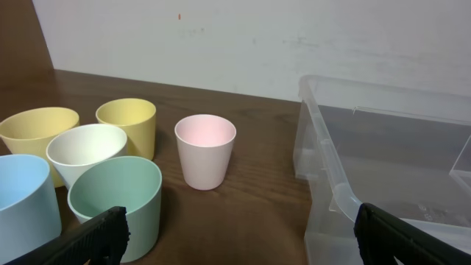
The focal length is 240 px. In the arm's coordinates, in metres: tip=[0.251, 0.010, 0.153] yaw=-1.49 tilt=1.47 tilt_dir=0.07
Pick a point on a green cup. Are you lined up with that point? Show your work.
Green cup: pixel (121, 181)
Where the gripper would land, going straight down: below the image
Error right in the image: about -0.110 m
Error up in the image: about 0.124 m
Image right, in the arm's axes = (cos(yaw), sin(yaw)) = (cos(-1.49), sin(-1.49)) = (0.081, -0.997)
Image up, in the arm's axes = (-sin(yaw), cos(yaw)) = (0.997, 0.081)
Move = error right * image right + error up * image up = -0.110 * (0.081, -0.997) + 0.124 * (0.997, 0.081) = (0.115, 0.120) m
New position = tip + move = (0.251, 0.010) + (0.115, 0.120) = (0.366, 0.130) m
Length of the move = sqrt(0.115^2 + 0.120^2) = 0.166 m
Lined up (within 0.02 m)? 0.166 >= 0.02, so no
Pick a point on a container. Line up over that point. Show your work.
Container: pixel (381, 154)
Where the gripper would land, going straight down: below the image
Error right in the image: about 0.274 m
Error up in the image: about 0.275 m
Image right, in the arm's axes = (cos(yaw), sin(yaw)) = (cos(-1.49), sin(-1.49)) = (0.081, -0.997)
Image up, in the arm's axes = (-sin(yaw), cos(yaw)) = (0.997, 0.081)
Move = error right * image right + error up * image up = 0.274 * (0.081, -0.997) + 0.275 * (0.997, 0.081) = (0.296, -0.251) m
New position = tip + move = (0.251, 0.010) + (0.296, -0.251) = (0.547, -0.241) m
Length of the move = sqrt(0.296^2 + (-0.251)^2) = 0.388 m
Lined up before moving (within 0.02 m)? 0.388 >= 0.02, so no
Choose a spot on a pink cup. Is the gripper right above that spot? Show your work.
Pink cup: pixel (204, 132)
Where the gripper would land, going straight down: below the image
Error right in the image: about -0.034 m
Error up in the image: about 0.228 m
Image right, in the arm's axes = (cos(yaw), sin(yaw)) = (cos(-1.49), sin(-1.49)) = (0.081, -0.997)
Image up, in the arm's axes = (-sin(yaw), cos(yaw)) = (0.997, 0.081)
Move = error right * image right + error up * image up = -0.034 * (0.081, -0.997) + 0.228 * (0.997, 0.081) = (0.225, 0.052) m
New position = tip + move = (0.251, 0.010) + (0.225, 0.052) = (0.476, 0.062) m
Length of the move = sqrt(0.225^2 + 0.052^2) = 0.231 m
Lined up (within 0.02 m)? 0.231 >= 0.02, so no
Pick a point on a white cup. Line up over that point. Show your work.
White cup: pixel (92, 143)
Where the gripper would land, going straight down: below the image
Error right in the image: about -0.166 m
Error up in the image: about 0.177 m
Image right, in the arm's axes = (cos(yaw), sin(yaw)) = (cos(-1.49), sin(-1.49)) = (0.081, -0.997)
Image up, in the arm's axes = (-sin(yaw), cos(yaw)) = (0.997, 0.081)
Move = error right * image right + error up * image up = -0.166 * (0.081, -0.997) + 0.177 * (0.997, 0.081) = (0.163, 0.180) m
New position = tip + move = (0.251, 0.010) + (0.163, 0.180) = (0.414, 0.190) m
Length of the move = sqrt(0.163^2 + 0.180^2) = 0.243 m
Lined up before moving (within 0.02 m)? 0.243 >= 0.02, so no
